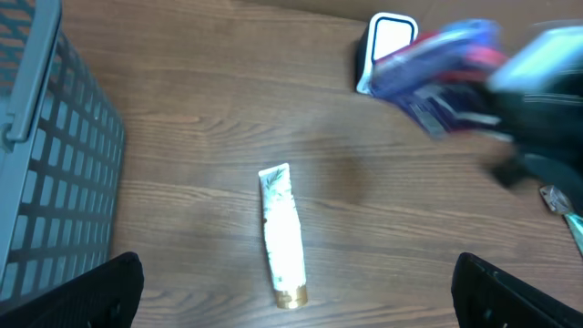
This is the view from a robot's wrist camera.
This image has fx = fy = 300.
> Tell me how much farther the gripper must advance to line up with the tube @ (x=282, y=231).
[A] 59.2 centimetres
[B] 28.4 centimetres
[B]
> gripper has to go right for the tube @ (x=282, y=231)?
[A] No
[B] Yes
[A]
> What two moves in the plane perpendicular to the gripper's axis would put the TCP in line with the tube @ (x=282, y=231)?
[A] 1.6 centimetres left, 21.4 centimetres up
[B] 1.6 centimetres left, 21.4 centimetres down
[B]
